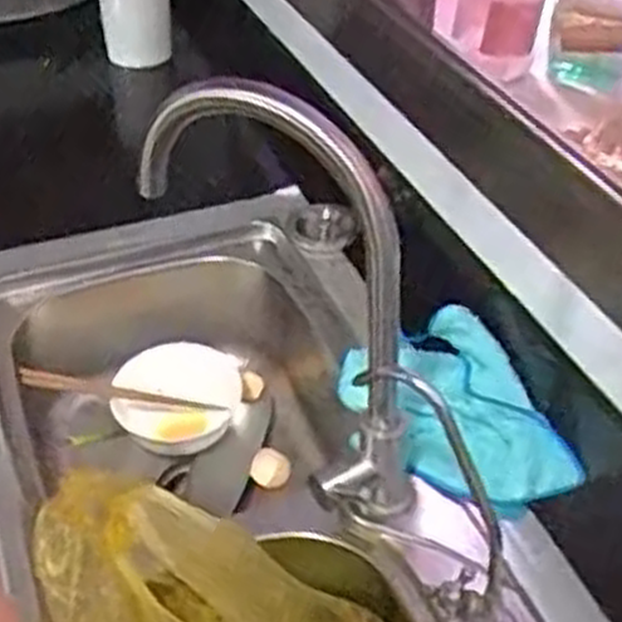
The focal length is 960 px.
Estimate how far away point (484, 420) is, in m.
0.780
